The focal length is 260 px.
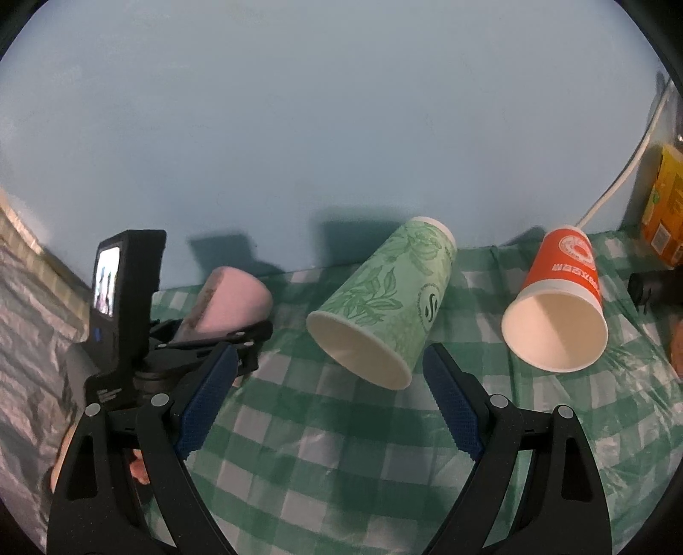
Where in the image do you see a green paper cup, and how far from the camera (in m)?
(380, 308), 0.153 m

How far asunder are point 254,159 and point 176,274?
241mm

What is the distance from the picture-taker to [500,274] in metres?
0.21

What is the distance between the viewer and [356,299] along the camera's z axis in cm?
15.9

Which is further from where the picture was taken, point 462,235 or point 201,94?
point 462,235

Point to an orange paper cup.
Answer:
[559, 299]

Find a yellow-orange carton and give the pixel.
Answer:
(666, 205)

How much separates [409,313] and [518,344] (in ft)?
0.35

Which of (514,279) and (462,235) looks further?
(462,235)

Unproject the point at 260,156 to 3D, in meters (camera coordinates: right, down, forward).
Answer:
(-0.060, -0.102, 0.199)

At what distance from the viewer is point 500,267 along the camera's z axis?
0.22 metres

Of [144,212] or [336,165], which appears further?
[144,212]

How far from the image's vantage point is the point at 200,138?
0.603ft

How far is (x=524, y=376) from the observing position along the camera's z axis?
0.15 meters

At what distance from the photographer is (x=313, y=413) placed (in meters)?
0.20

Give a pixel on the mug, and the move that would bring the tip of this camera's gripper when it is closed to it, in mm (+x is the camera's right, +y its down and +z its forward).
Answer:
(231, 303), offset (-83, -15, 76)

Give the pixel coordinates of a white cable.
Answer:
[619,184]

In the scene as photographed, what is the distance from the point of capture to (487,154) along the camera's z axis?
0.17 m

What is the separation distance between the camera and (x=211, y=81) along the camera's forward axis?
0.471 ft

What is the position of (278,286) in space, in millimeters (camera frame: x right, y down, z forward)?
(-61, 10, 300)

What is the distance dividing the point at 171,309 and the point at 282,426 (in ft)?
0.84

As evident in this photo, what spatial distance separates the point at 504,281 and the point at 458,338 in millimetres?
75
